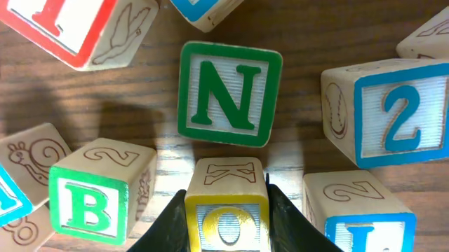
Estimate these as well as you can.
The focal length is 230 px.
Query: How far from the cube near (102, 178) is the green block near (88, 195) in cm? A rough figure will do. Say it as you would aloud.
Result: One centimetre
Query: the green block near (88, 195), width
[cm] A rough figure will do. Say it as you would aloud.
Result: Three centimetres
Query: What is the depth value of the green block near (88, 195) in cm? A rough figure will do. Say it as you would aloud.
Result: Eight centimetres
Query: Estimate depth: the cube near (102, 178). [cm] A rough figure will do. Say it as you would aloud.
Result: Eight centimetres
